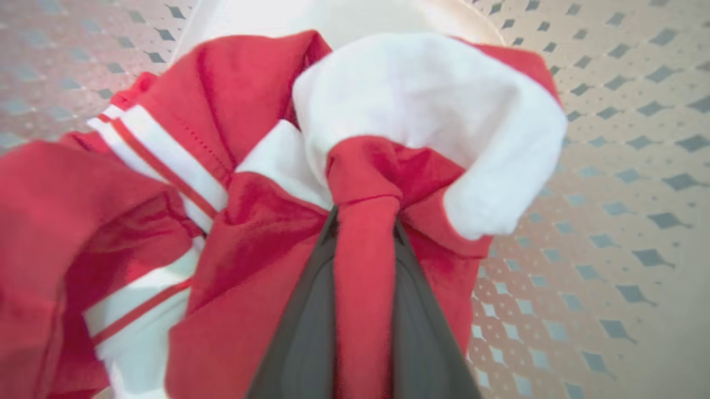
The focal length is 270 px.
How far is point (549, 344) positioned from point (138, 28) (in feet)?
0.804

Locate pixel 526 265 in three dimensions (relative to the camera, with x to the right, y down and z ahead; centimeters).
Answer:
(7.0, 2.2, 10.9)

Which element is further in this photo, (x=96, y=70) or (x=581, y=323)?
(x=96, y=70)

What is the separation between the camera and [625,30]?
0.286 feet

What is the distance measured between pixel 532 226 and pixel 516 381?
0.198 ft

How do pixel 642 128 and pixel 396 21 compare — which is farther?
pixel 396 21

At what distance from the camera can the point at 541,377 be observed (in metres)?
0.090

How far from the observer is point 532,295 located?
10.3cm

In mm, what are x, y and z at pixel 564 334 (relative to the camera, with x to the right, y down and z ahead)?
(70, 42, 88)

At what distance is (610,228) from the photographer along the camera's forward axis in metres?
0.085

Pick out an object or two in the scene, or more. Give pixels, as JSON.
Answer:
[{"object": "clothing", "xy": [222, 111]}]

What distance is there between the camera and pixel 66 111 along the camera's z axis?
12.5cm

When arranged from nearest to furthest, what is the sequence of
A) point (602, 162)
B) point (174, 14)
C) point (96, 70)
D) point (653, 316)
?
point (653, 316)
point (602, 162)
point (96, 70)
point (174, 14)

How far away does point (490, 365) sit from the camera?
108mm

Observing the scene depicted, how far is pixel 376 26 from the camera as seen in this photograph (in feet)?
0.548

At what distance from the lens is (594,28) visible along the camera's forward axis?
9.7 cm

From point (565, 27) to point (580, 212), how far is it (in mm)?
78
